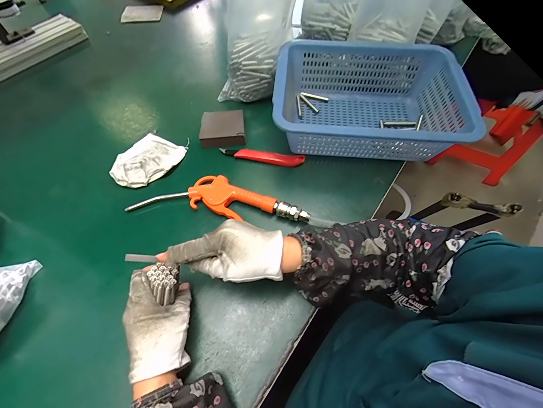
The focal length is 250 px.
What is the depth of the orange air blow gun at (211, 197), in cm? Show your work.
Edge pixels: (131, 205), (309, 219)
Physical size across the line of sight ≈ 28.7 cm
Size in the image = sqrt((309 - 131)^2 + (219 - 205)^2) = 179 px
Distance = focal length * physical size / size in the image = 250 * 28.7 / 179 = 40.1 cm
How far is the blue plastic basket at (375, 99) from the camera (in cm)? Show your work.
Edge pixels: (272, 97), (479, 105)
Physical size across the line of sight ≈ 36.7 cm
Size in the image = sqrt((479 - 272)^2 + (105 - 97)^2) = 207 px
Distance = focal length * physical size / size in the image = 250 * 36.7 / 207 = 44.3 cm
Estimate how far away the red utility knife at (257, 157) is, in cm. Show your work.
Edge pixels: (218, 149), (305, 159)
Physical size across the line of sight ≈ 15.6 cm
Size in the image = sqrt((305 - 218)^2 + (159 - 149)^2) = 88 px
Distance = focal length * physical size / size in the image = 250 * 15.6 / 88 = 44.3 cm
